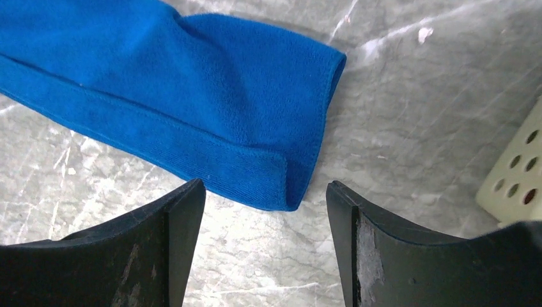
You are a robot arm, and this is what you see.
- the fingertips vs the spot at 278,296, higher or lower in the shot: Higher.
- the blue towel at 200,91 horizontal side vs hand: Left.
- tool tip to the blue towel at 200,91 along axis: 82 mm.
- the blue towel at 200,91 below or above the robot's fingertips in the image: Above.
